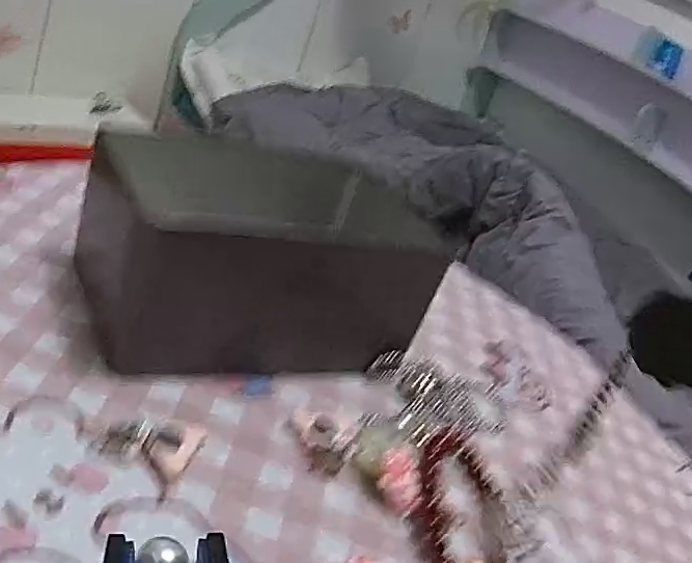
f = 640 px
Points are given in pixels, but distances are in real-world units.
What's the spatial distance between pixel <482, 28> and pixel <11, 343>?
236 centimeters
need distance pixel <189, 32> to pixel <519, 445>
167 centimeters
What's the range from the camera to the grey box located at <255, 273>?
23 centimeters
